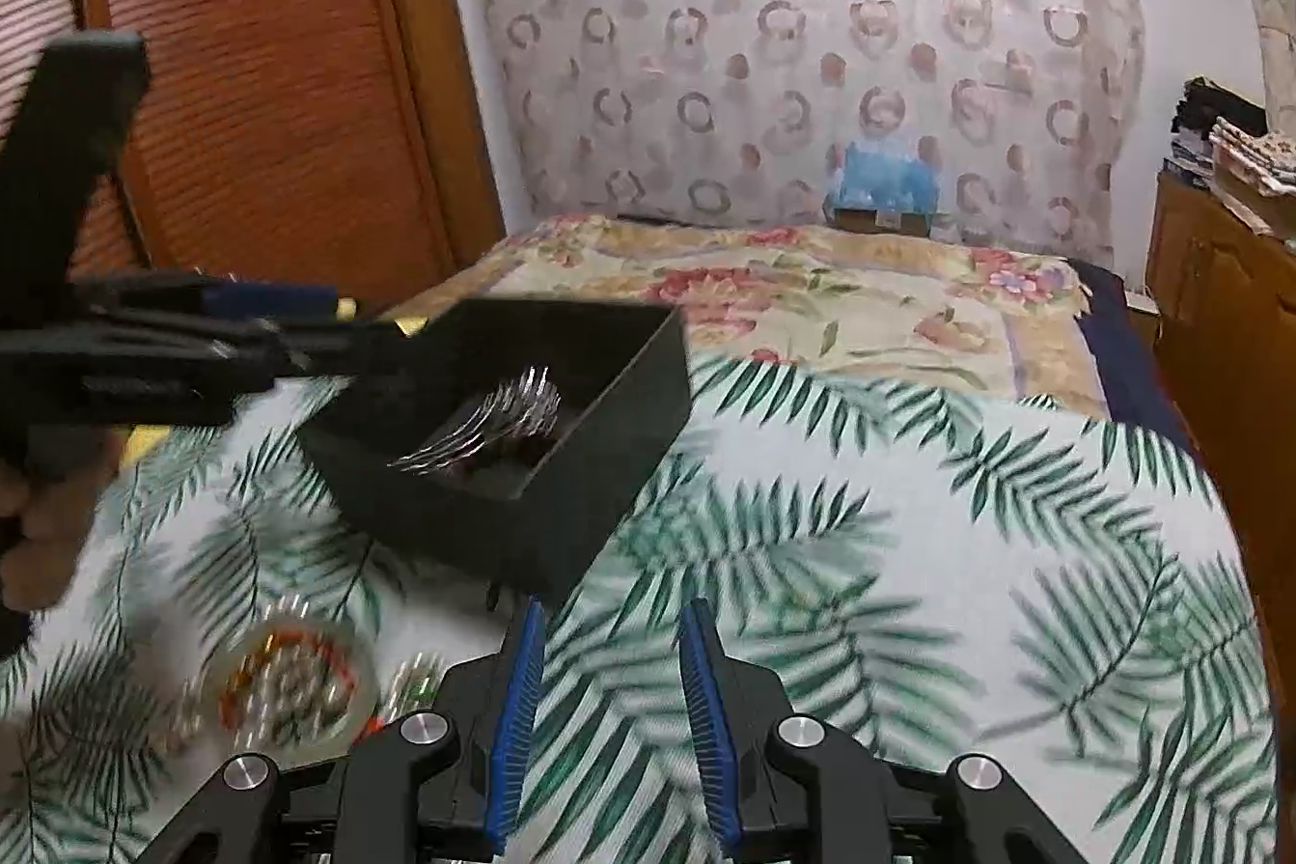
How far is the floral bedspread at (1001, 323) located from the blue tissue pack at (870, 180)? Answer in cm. Approx. 102.5 cm
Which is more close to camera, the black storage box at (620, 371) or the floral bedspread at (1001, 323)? The black storage box
